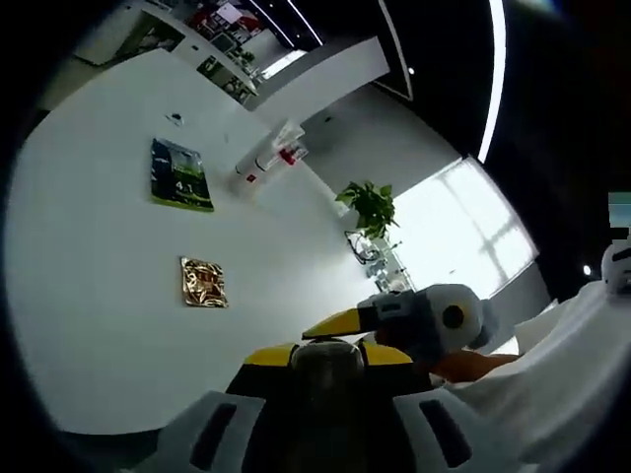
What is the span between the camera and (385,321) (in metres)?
0.182

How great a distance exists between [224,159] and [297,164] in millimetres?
733

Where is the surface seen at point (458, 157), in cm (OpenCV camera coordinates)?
(190.1, -131.9, 231.8)

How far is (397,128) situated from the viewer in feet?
8.886

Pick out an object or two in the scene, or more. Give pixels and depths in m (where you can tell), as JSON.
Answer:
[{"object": "potted plant", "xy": [370, 207], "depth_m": 1.182}, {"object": "green packet stand white bottles", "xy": [266, 163], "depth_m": 0.368}, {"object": "white table", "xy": [108, 296]}, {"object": "gold foil sachet", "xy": [203, 283], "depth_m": 0.221}]

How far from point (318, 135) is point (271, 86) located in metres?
1.283

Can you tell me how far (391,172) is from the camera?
2663 mm

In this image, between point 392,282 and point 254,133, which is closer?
point 254,133

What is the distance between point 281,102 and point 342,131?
3.952 ft

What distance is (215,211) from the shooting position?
31.3 centimetres

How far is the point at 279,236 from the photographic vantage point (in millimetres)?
471

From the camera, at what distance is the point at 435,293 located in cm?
18.4

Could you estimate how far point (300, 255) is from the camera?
514 millimetres

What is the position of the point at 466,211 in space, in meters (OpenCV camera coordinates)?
(1.830, -0.495, 2.225)

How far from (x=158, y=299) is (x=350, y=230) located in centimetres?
112.3

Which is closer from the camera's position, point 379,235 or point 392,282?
point 379,235

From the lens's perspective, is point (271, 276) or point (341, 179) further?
point (341, 179)

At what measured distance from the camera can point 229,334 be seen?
216mm
